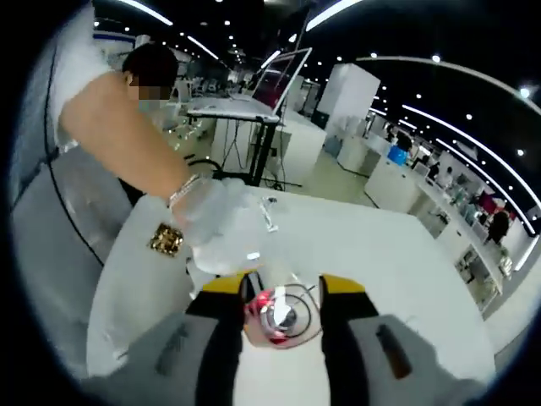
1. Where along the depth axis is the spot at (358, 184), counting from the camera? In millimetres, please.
3080 mm
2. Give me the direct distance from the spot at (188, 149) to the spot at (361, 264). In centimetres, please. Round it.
256 cm
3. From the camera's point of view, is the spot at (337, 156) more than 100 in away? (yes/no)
yes
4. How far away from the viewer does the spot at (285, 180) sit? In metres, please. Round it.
2.21 m
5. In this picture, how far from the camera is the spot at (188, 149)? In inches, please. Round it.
89 in
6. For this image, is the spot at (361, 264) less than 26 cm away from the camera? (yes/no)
no
